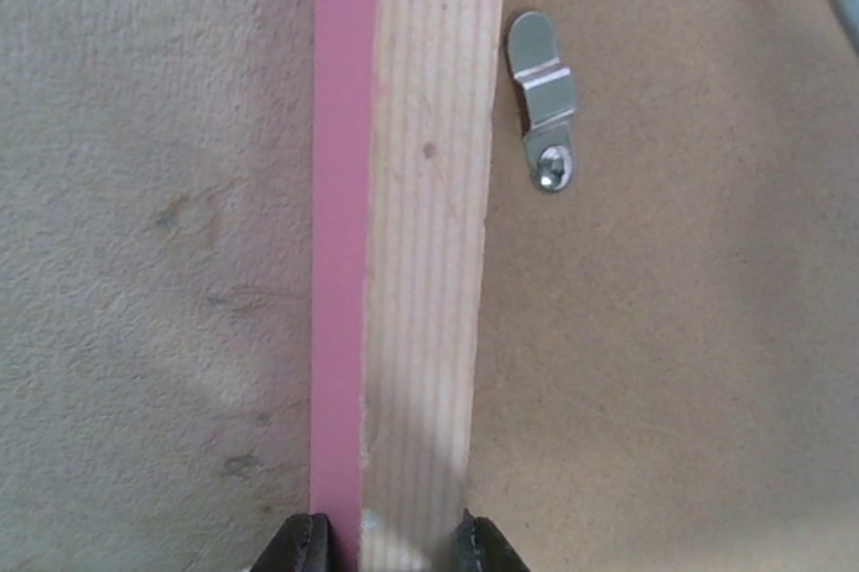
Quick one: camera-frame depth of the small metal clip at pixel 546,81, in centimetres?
8.8 centimetres
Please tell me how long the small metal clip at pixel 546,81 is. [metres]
0.024 metres
